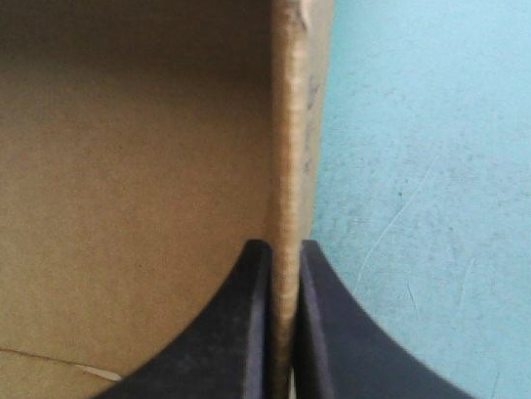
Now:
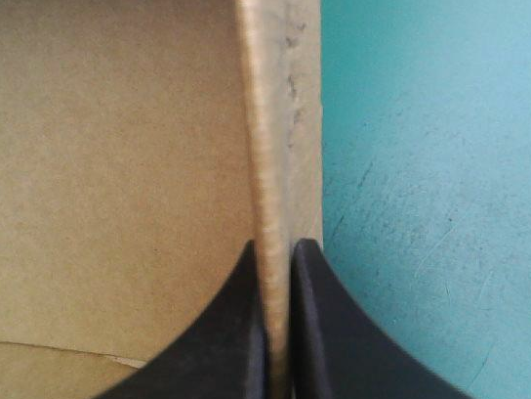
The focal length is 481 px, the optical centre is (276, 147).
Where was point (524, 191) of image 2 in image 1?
[494, 150]
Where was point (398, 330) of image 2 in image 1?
hidden
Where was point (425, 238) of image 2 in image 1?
[369, 221]
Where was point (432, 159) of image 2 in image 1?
[367, 121]
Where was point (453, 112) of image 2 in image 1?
[386, 68]
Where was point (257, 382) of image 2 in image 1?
on the gripper
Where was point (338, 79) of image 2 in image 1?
hidden
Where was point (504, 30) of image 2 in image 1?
out of view
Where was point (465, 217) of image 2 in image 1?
[421, 189]
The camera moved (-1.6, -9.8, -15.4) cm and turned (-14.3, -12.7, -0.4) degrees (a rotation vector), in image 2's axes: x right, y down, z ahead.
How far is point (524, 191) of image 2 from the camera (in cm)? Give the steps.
Match in image 1: (494, 150)
Lens distortion: small
Corrected for the turn = (494, 150) rotated by (14.3, 12.7, 0.4) degrees = (651, 21)
Shift in y = 21 - 191 = -170 px
Pixels from centre = 21 - 147 = -126 px
Depth = (focal length · move down - pixels from centre · move ahead) / shift = (481 · (-9.8) - (-126) · (-15.4)) / (-170) = (-4713.8 - 1940.4) / (-170) = -6654.2 / (-170) = 39.1 cm
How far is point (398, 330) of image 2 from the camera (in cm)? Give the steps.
Match in image 1: hidden, so can't triangulate
Estimated depth ≈ 38.1 cm
